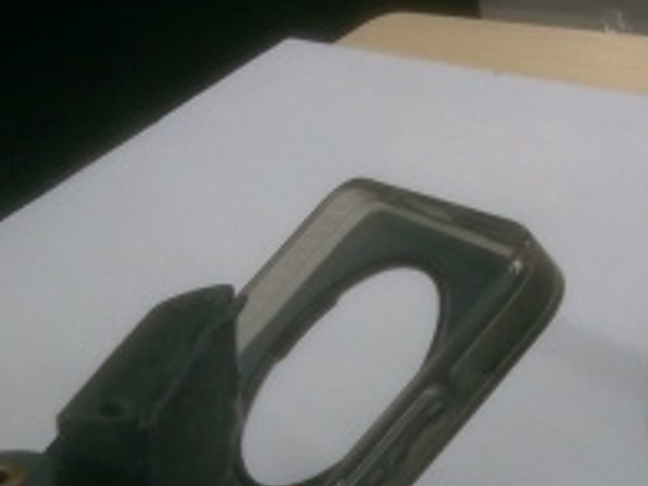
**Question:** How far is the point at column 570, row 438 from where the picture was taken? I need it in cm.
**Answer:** The camera is 21.0 cm from the point at column 570, row 438.

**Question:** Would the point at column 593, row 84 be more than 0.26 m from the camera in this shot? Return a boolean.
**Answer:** true

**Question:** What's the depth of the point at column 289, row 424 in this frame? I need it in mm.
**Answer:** It's about 250 mm away.

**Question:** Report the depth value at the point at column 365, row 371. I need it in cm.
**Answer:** Depth: 25.8 cm.

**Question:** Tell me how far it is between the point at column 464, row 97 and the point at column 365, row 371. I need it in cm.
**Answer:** Approximately 19.7 cm.

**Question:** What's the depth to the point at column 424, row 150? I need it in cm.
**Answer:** Somewhere near 36.5 cm.

